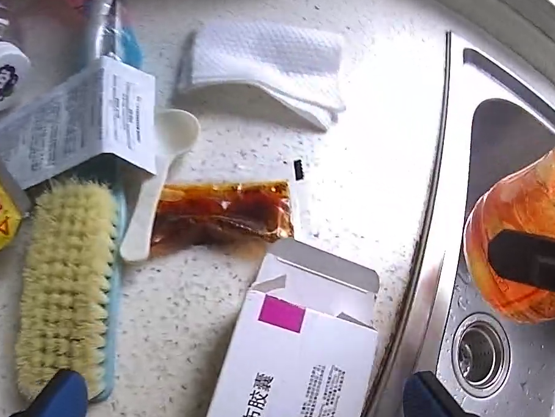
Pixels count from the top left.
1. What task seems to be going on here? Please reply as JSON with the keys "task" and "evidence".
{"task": "apparently handling an orange item at the sink, either picking it up or putting it down", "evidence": "a dark gripper finger is against the orange item, which is in front of the sink"}
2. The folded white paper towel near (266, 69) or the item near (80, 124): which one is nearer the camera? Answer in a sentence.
In the depth comparison of the folded white paper towel near (266, 69) and the item near (80, 124), the closer one is the item near (80, 124).
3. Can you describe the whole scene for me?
A speckled, light-coloured counter next to a metal sink is covered with assorted items, including a scrubbing brush, a white spoon, a packet with dark reddish-brown contents, a folded white cloth or paper towel and an open white box with Chinese printing. On the right, an orange item is in front of the sink with a dark gripper finger against it. More items are partly in view along the left edge.
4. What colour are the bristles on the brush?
The bristles are a pale cream-yellow.
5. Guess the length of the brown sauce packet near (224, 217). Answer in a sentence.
In real life, the brown sauce packet near (224, 217) is about 0.062 m long.
